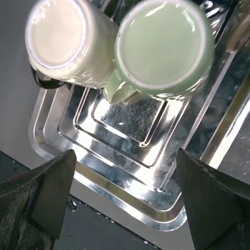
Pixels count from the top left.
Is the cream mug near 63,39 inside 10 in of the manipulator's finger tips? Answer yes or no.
yes
